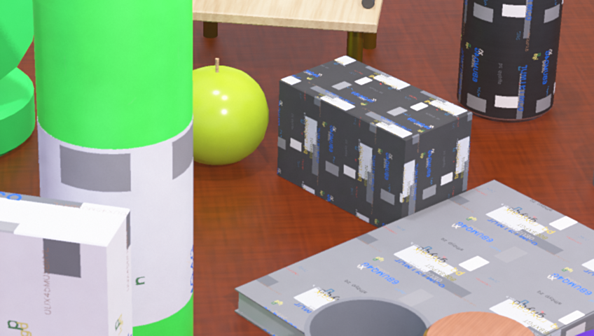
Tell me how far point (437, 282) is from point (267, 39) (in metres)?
0.426

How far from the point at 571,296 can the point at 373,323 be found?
17.9cm

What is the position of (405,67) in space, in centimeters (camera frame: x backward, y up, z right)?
(-153.1, 8.0, 8.6)

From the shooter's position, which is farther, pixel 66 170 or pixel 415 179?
pixel 415 179

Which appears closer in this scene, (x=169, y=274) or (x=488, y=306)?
(x=169, y=274)

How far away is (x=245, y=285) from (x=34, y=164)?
0.245m

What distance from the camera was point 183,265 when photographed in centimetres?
111.4

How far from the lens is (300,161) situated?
52.65 inches

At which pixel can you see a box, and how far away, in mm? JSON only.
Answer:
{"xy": [370, 141], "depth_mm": 1275}

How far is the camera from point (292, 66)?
1528 millimetres

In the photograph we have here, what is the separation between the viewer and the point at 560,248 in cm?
124.6

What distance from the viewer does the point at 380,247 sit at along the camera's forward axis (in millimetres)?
1241

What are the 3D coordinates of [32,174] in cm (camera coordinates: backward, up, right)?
(-135.4, -0.5, -18.6)

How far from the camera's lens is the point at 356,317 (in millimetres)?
1066

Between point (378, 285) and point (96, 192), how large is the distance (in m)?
0.219

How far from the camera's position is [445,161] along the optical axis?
4.225 feet

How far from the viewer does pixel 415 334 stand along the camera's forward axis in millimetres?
1053

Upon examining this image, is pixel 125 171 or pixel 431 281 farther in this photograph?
pixel 431 281
